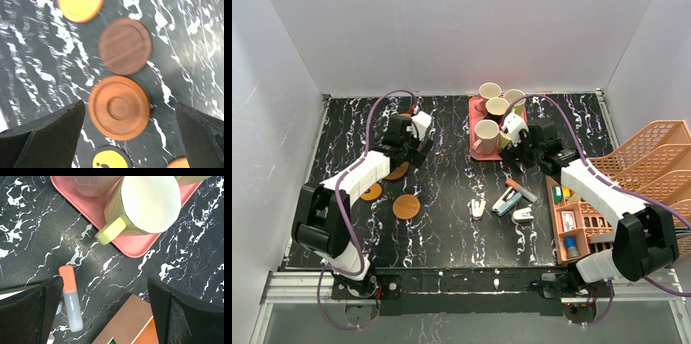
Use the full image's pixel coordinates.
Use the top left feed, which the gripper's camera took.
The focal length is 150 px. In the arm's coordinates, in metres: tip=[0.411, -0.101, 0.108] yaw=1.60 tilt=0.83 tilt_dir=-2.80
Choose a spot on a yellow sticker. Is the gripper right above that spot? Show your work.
Yellow sticker: at (111, 159)
Where the gripper would land: (149, 90)
Gap right in the image ≈ -0.069 m
Gap up in the image ≈ -0.129 m
Image right, in the arm's axes = (cos(yaw), sin(yaw)) = (cos(1.60), sin(1.60)) = (-0.029, 1.000)
Image up, in the arm's axes = (-sin(yaw), cos(yaw)) = (-1.000, -0.029)
Move = gap right · image right + gap up · image up = -0.069 · (-0.029, 1.000) + (-0.129) · (-1.000, -0.029) = (0.131, -0.065) m
Target = tip + move = (0.411, -0.101) + (0.131, -0.065) = (0.542, -0.166) m
Length of the move = √(0.131² + (-0.065)²) = 0.146 m
Lined up (within 0.02 m)? 0.146 ≥ 0.02, so no
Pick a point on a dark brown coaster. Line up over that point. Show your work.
Dark brown coaster: at (125, 46)
Where the gripper would land: (149, 90)
Gap right in the image ≈ -0.039 m
Gap up in the image ≈ 0.071 m
Image right, in the arm's axes = (cos(yaw), sin(yaw)) = (cos(1.60), sin(1.60)) = (-0.029, 1.000)
Image up, in the arm's axes = (-sin(yaw), cos(yaw)) = (-1.000, -0.029)
Move = gap right · image right + gap up · image up = -0.039 · (-0.029, 1.000) + 0.071 · (-1.000, -0.029) = (-0.070, -0.041) m
Target = tip + move = (0.411, -0.101) + (-0.070, -0.041) = (0.341, -0.142) m
Length of the move = √((-0.070)² + (-0.041)²) = 0.081 m
Lined up before the move (within 0.02 m)? 0.081 ≥ 0.02, so no
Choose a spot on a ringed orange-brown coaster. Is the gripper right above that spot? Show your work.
Ringed orange-brown coaster: at (119, 107)
Where the gripper would land: (149, 90)
Gap right in the image ≈ -0.049 m
Gap up in the image ≈ -0.029 m
Image right, in the arm's axes = (cos(yaw), sin(yaw)) = (cos(1.60), sin(1.60)) = (-0.029, 1.000)
Image up, in the arm's axes = (-sin(yaw), cos(yaw)) = (-1.000, -0.029)
Move = gap right · image right + gap up · image up = -0.049 · (-0.029, 1.000) + (-0.029) · (-1.000, -0.029) = (0.030, -0.048) m
Target = tip + move = (0.411, -0.101) + (0.030, -0.048) = (0.441, -0.149) m
Length of the move = √(0.030² + (-0.048)²) = 0.057 m
Lined up (within 0.02 m)? 0.057 ≥ 0.02, so no
